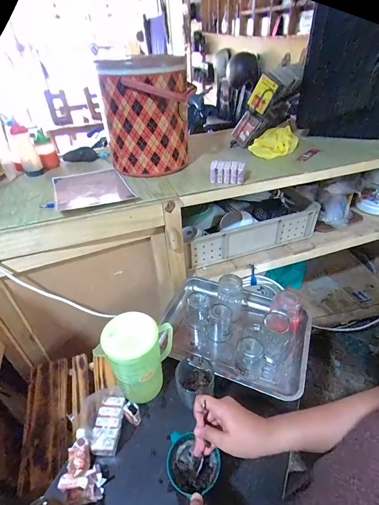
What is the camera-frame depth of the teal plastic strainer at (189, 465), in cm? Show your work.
Edges: (189, 431), (189, 499)
Actual size parallel to the image plane: about 11.1 cm
Apparent size = 499 - 431 = 68 px
Focal length: about 280 px
Depth = focal length * actual size / apparent size = 280 * 11.1 / 68 = 45.7 cm
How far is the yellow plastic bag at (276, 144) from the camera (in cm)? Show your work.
Edges: (253, 154), (294, 134)
Actual size parallel to the image plane: about 17.0 cm
Apparent size = sqrt((294 - 253)^2 + (154 - 134)^2) = 46 px
Depth = focal length * actual size / apparent size = 280 * 17.0 / 46 = 103.5 cm
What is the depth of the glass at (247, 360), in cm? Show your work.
Edges: (247, 336), (247, 378)
Actual size parallel to the image plane: about 9.8 cm
Apparent size = 378 - 336 = 42 px
Depth = focal length * actual size / apparent size = 280 * 9.8 / 42 = 65.3 cm
